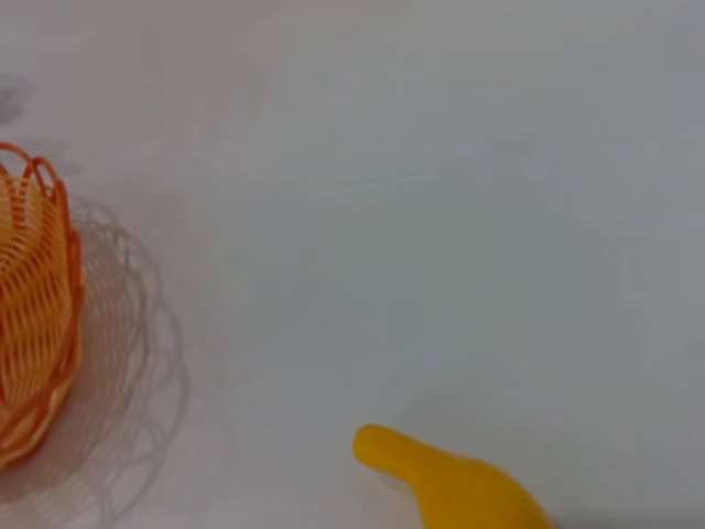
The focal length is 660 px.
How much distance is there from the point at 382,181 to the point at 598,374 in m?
0.134

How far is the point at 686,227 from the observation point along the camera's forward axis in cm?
26.3

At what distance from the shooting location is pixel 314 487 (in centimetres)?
21.9

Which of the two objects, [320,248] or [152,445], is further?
[320,248]

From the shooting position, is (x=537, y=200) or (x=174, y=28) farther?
(x=174, y=28)

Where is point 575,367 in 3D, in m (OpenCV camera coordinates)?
(0.074, 0.035, 0.231)

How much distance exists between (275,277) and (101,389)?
81 millimetres

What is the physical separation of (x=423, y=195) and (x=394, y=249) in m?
0.034

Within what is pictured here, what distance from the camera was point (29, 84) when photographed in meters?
0.430

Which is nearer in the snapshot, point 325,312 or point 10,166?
point 325,312

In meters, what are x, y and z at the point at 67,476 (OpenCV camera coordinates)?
(-0.104, 0.075, 0.239)

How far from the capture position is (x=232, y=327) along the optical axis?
27.0 centimetres

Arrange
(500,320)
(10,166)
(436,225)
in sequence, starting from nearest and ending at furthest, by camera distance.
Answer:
(500,320) → (436,225) → (10,166)

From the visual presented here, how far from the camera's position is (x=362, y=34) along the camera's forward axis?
0.402 metres

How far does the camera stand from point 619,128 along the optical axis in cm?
30.8

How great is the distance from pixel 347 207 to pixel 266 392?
0.322ft

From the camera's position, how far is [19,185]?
318 mm

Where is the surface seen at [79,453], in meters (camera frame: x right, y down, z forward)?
(-0.102, 0.068, 0.244)

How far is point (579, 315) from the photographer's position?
0.804 feet

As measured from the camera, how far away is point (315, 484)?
0.220 m

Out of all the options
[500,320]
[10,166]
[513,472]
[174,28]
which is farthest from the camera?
[174,28]

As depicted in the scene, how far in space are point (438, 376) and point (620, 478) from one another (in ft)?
0.217

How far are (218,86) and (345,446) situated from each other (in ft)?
0.809
